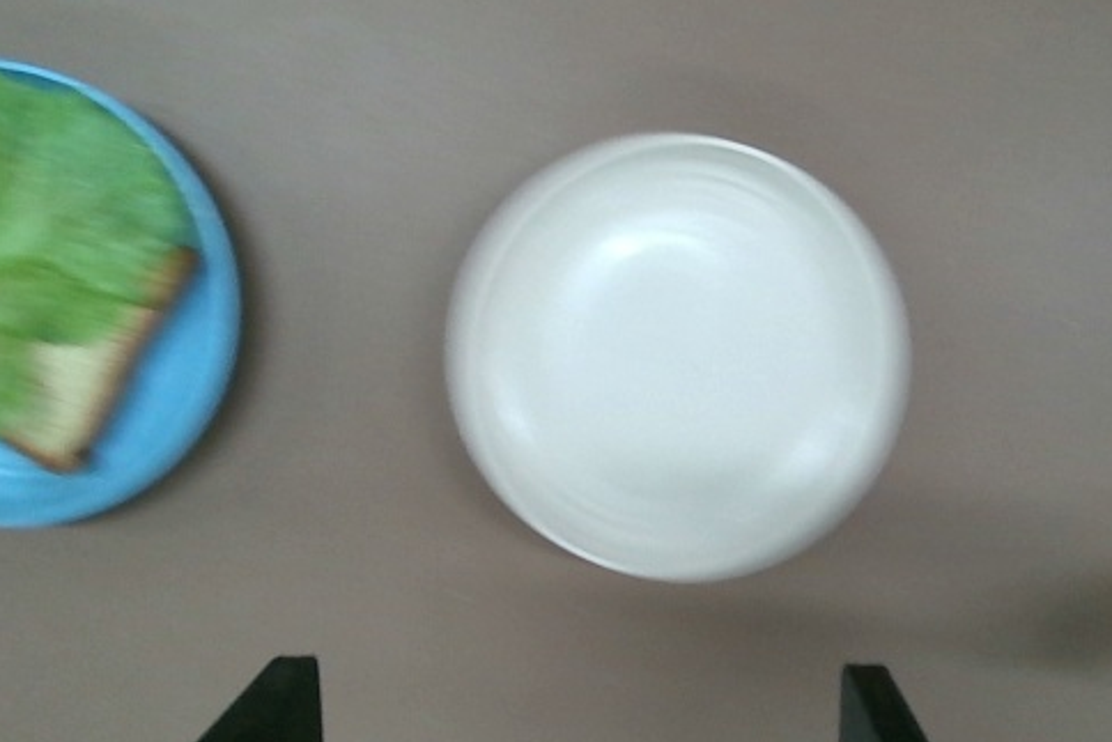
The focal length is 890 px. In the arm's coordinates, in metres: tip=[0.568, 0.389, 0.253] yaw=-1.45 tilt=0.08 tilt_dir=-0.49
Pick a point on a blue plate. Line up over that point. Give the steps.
Blue plate: pixel (184, 368)
Spot straight below the gripper: (594, 462)
Offset right in the picture ≈ -0.182 m
Offset up in the picture ≈ 0.046 m
Picture right, in the arm's axes = (cos(yaw), sin(yaw)) = (cos(-1.45), sin(-1.45)) = (0.121, -0.993)
Picture up, in the arm's axes = (-sin(yaw), cos(yaw)) = (0.993, 0.121)
Move = offset right × picture right + offset up × picture up = -0.182 × (0.121, -0.993) + 0.046 × (0.993, 0.121) = (0.024, 0.186) m
Goal = tip + move = (0.568, 0.389) + (0.024, 0.186) = (0.592, 0.575) m
Length of the move = √(0.024² + 0.186²) = 0.188 m
Lined up to begin with (within 0.02 m)? 0.188 ≥ 0.02, so no
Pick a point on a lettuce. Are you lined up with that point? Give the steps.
Lettuce: pixel (47, 212)
Spot straight below the gripper: (594, 462)
Offset right in the picture ≈ -0.220 m
Offset up in the picture ≈ 0.111 m
Picture right, in the arm's axes = (cos(yaw), sin(yaw)) = (cos(-1.45), sin(-1.45)) = (0.121, -0.993)
Picture up, in the arm's axes = (-sin(yaw), cos(yaw)) = (0.993, 0.121)
Move = offset right × picture right + offset up × picture up = -0.220 × (0.121, -0.993) + 0.111 × (0.993, 0.121) = (0.084, 0.232) m
Goal = tip + move = (0.568, 0.389) + (0.084, 0.232) = (0.652, 0.621) m
Length of the move = √(0.084² + 0.232²) = 0.247 m
Lined up (within 0.02 m)? 0.247 ≥ 0.02, so no
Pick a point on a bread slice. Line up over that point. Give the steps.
Bread slice: pixel (81, 377)
Spot straight below the gripper: (594, 462)
Offset right in the picture ≈ -0.219 m
Offset up in the picture ≈ 0.044 m
Picture right, in the arm's axes = (cos(yaw), sin(yaw)) = (cos(-1.45), sin(-1.45)) = (0.121, -0.993)
Picture up, in the arm's axes = (-sin(yaw), cos(yaw)) = (0.993, 0.121)
Move = offset right × picture right + offset up × picture up = -0.219 × (0.121, -0.993) + 0.044 × (0.993, 0.121) = (0.017, 0.223) m
Goal = tip + move = (0.568, 0.389) + (0.017, 0.223) = (0.585, 0.612) m
Length of the move = √(0.017² + 0.223²) = 0.224 m
Lined up to begin with (within 0.02 m)? 0.224 ≥ 0.02, so no
